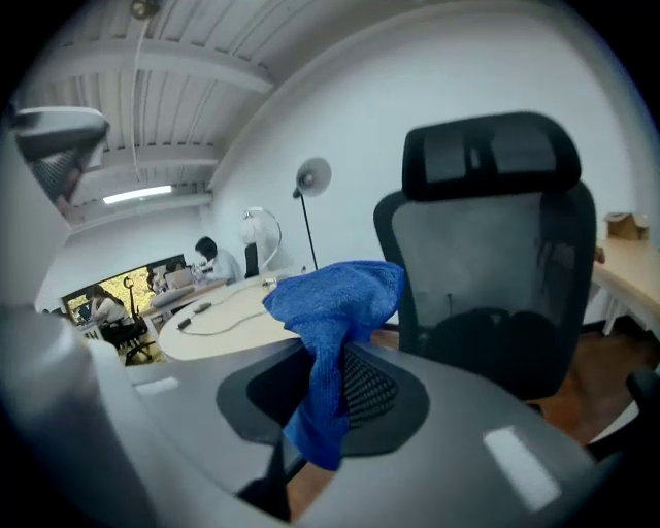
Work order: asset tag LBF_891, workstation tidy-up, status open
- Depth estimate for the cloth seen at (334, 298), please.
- 9.7 centimetres
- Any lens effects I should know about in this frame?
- Yes, it's a strong fisheye view with curved lines and black corners.
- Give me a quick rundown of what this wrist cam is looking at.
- It's an office-like room with white walls, a mesh-back chair on the right and a pale rounded table behind. A blue cloth is in the middle of the view, near the gripper. A few people are sitting or working in the background on the left.
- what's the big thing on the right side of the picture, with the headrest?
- A black mesh office chair
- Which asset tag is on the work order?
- The asset tag is LBF_891.
